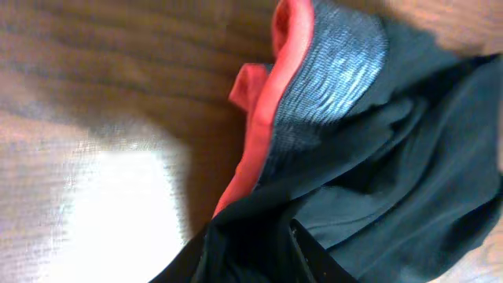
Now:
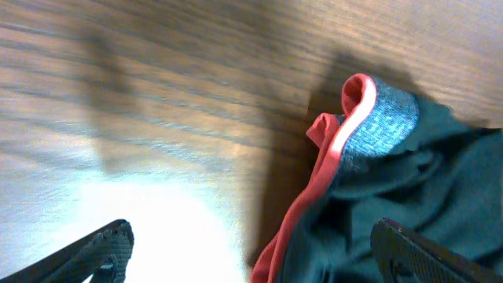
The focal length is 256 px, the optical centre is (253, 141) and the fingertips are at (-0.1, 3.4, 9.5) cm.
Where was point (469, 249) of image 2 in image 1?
[459, 209]
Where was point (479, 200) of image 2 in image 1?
[472, 151]
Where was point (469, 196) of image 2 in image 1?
[462, 147]
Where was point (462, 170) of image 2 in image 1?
[453, 116]
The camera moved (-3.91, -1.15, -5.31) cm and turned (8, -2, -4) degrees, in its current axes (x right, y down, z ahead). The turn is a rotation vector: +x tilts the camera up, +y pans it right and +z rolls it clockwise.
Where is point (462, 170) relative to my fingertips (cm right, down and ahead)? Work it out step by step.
Match in image 1: (453, 116)
Lens distortion: small
With the camera's turn undone = (453, 116) rotated by (-8, 2, 4) degrees = (468, 166)
Parallax in x = 468 - 462 = 6 px, too small to triangulate
Estimated depth ~ 21.5 cm
Right of the camera ~ 17.8 cm
Down from the camera ~ 2.4 cm
Offset = (right, down, depth) - fingertips = (17.8, 2.4, 21.5) - (-0.1, 3.4, 9.5) = (17.9, -1.0, 12.0) cm
Between the fingers? no
